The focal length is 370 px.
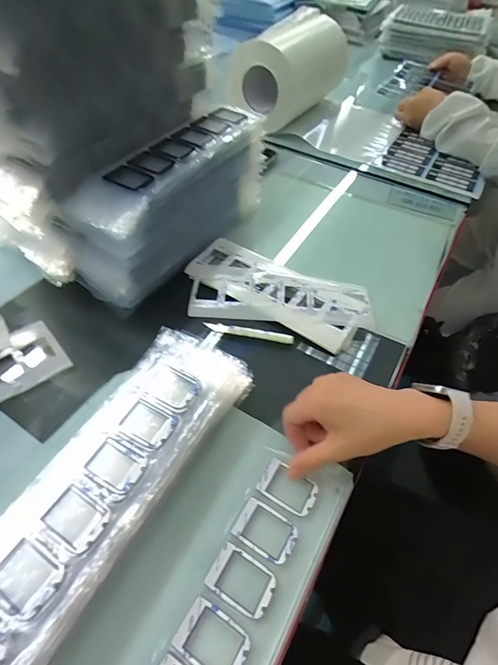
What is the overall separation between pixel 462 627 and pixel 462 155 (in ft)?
2.732

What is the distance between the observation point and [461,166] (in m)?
0.779

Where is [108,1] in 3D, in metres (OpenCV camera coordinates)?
(-0.149, -0.352, 0.394)

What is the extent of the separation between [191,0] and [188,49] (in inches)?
1.93

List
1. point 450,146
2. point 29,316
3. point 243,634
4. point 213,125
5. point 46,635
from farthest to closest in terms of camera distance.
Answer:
point 450,146, point 29,316, point 213,125, point 243,634, point 46,635

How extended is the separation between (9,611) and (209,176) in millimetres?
469

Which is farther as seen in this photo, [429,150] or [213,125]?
[429,150]

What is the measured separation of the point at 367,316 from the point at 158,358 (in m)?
0.261

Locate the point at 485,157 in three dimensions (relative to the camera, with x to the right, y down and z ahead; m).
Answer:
(0.492, -0.362, 0.770)

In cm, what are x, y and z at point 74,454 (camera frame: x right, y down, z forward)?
(-14.0, 9.7, 29.7)

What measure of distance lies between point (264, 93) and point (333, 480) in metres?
0.728

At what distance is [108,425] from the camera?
0.312 meters

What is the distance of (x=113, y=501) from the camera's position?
0.276m

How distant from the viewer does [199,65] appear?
1.680 feet

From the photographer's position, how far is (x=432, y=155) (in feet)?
2.615

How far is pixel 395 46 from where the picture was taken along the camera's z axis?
4.610 feet

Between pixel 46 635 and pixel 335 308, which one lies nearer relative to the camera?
pixel 46 635

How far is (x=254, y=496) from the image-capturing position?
337 mm

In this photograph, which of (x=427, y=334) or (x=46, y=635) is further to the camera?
(x=427, y=334)

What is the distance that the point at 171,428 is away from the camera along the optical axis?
0.312 metres

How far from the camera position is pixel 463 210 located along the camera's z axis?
0.670m

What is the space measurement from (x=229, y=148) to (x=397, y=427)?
0.399 metres

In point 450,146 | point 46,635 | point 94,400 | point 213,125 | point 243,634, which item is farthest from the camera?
point 450,146
